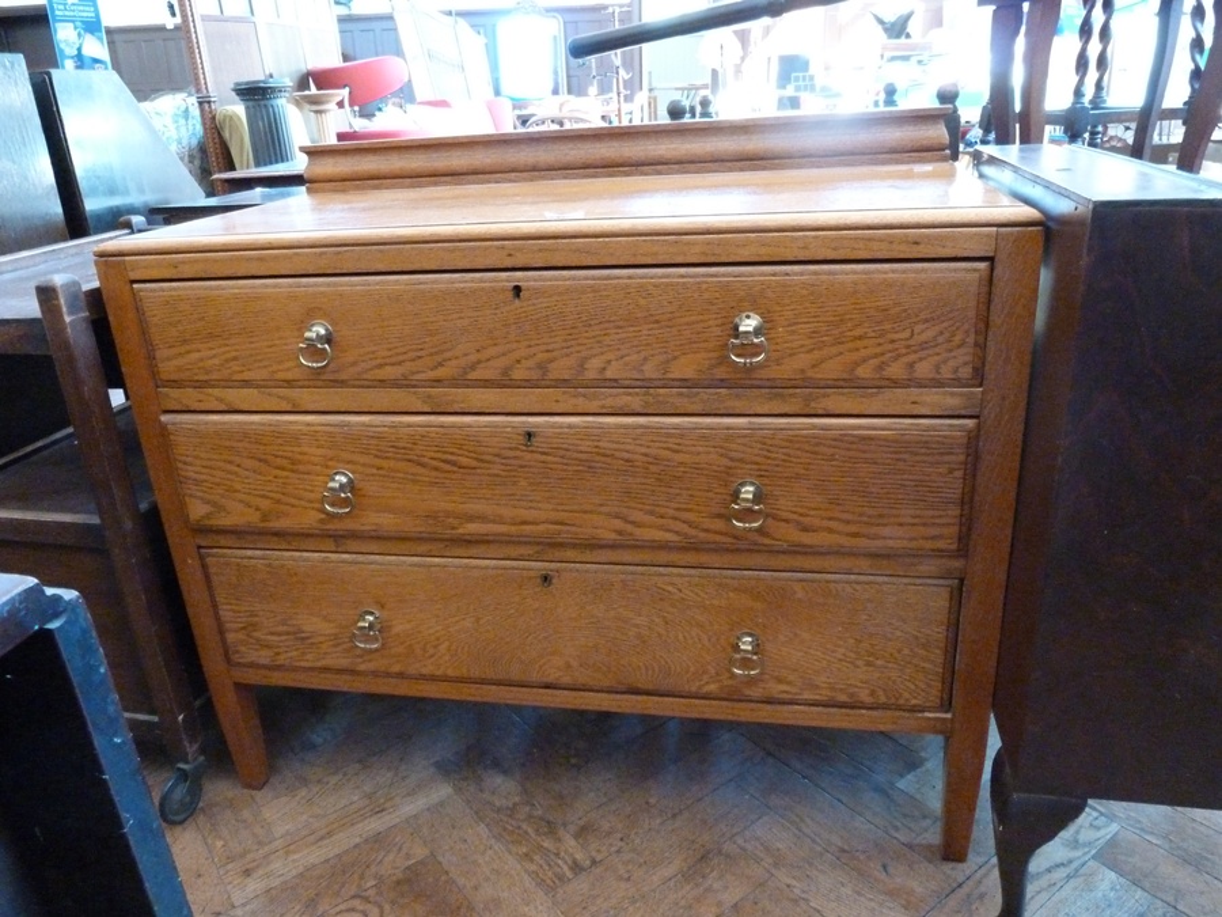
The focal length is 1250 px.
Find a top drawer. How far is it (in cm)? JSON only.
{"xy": [577, 329], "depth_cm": 140.7}
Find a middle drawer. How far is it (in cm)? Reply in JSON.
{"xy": [581, 478], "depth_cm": 147.6}
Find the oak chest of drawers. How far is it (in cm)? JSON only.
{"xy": [595, 443], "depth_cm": 145.4}
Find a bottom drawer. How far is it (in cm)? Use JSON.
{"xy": [591, 626], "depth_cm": 156.9}
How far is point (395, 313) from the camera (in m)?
1.442
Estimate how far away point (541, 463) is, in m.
1.480
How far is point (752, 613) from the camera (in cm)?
151.8
